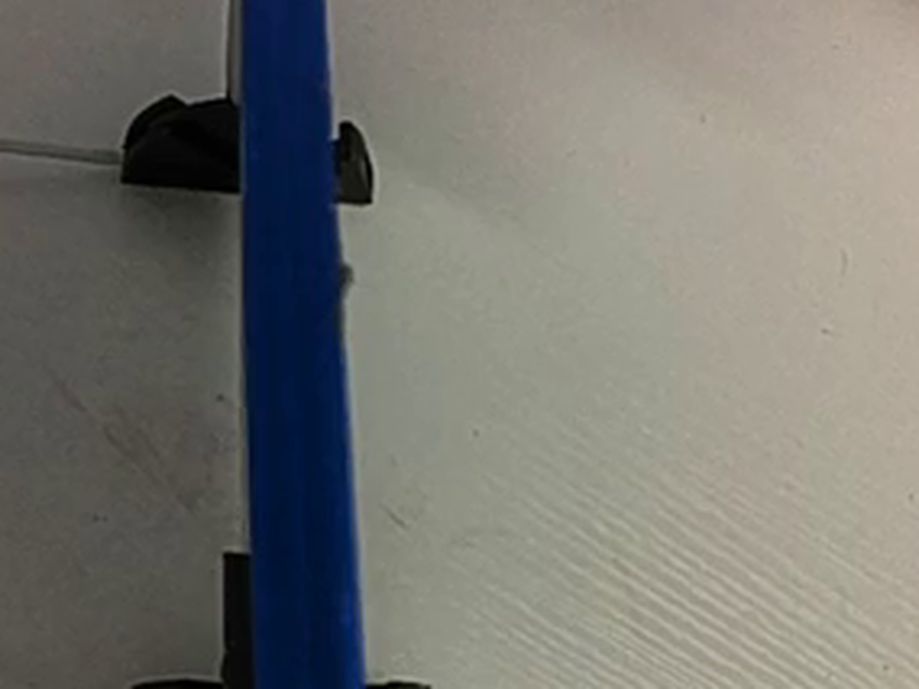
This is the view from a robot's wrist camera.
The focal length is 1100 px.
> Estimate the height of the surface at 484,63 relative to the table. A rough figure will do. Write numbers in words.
zero centimetres
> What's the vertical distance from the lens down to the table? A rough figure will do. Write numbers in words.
twenty-seven centimetres
